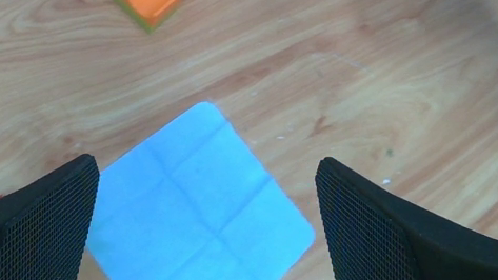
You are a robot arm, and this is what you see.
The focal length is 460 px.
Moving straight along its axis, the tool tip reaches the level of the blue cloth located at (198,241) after 5.0 cm.
